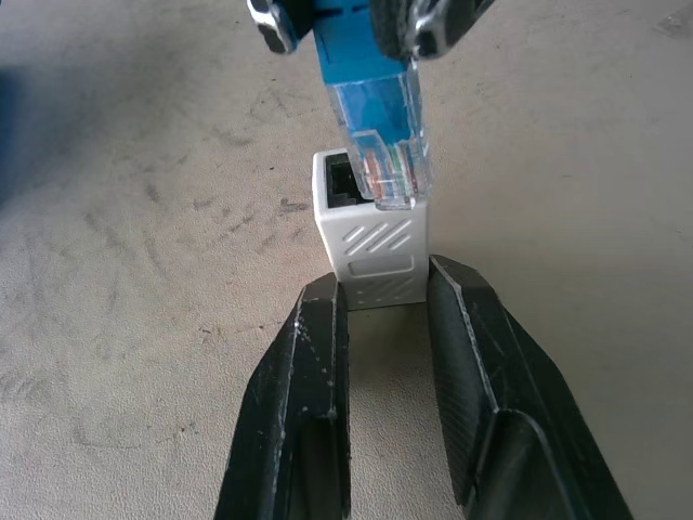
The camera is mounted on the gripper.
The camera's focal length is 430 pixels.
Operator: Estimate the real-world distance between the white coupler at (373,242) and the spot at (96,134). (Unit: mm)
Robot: 112
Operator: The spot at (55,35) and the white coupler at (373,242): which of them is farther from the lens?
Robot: spot at (55,35)
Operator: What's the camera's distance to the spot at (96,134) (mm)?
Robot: 140
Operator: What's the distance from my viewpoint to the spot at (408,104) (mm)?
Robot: 64
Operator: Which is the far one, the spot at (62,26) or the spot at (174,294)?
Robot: spot at (62,26)
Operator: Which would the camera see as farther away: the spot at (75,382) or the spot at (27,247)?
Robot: spot at (27,247)
